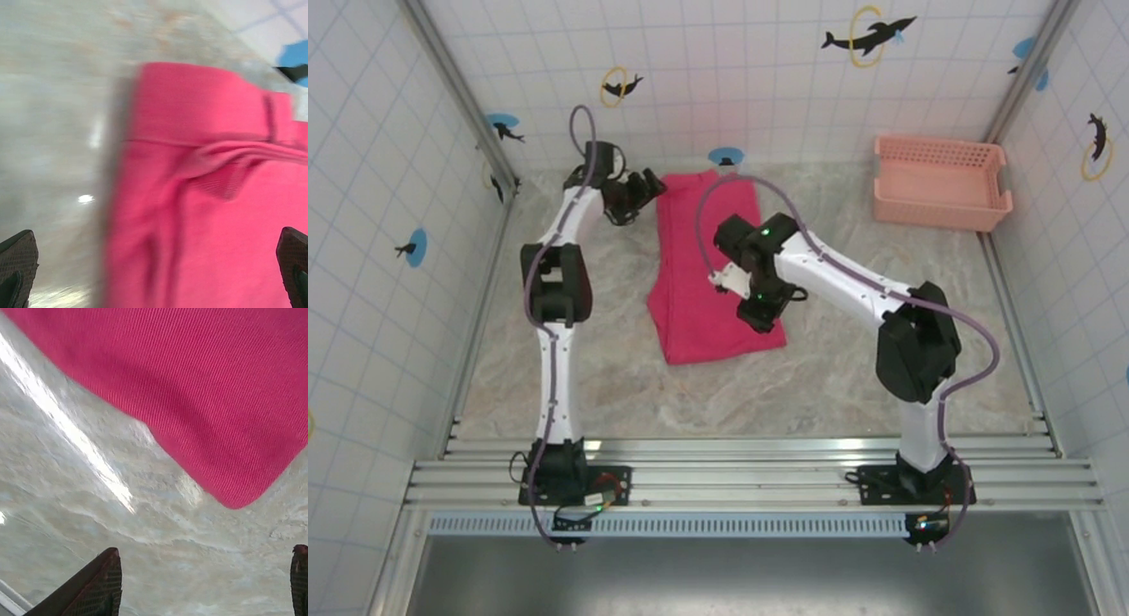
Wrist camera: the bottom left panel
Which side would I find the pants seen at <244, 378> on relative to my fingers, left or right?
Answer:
Looks like right.
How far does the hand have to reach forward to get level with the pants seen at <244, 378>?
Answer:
Approximately 0.099 metres.
